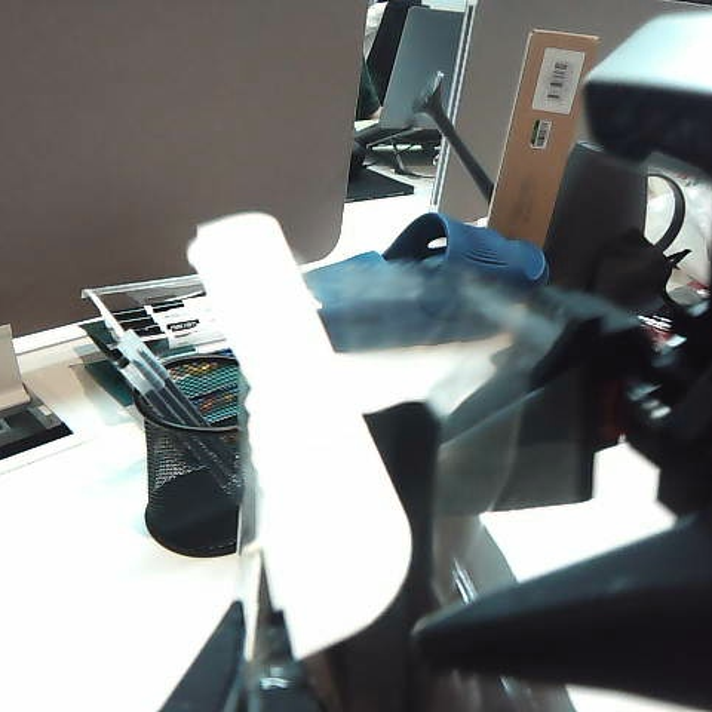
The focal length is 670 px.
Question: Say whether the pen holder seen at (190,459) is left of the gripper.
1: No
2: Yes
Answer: 2

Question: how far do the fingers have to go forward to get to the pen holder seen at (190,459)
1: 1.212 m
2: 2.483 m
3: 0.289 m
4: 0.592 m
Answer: 3

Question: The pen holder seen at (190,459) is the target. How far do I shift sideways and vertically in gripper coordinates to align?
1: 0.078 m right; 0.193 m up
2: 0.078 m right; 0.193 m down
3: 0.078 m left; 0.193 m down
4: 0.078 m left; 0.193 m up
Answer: 3

